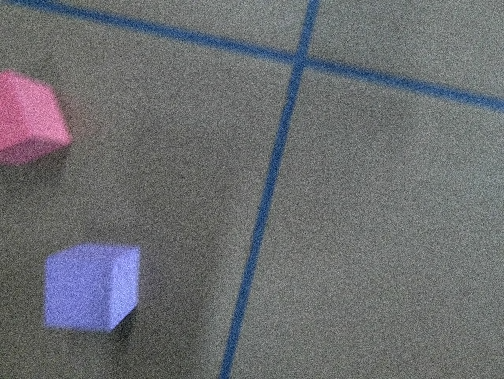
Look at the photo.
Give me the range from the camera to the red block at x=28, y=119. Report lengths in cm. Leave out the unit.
31
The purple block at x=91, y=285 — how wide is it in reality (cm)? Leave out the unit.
8
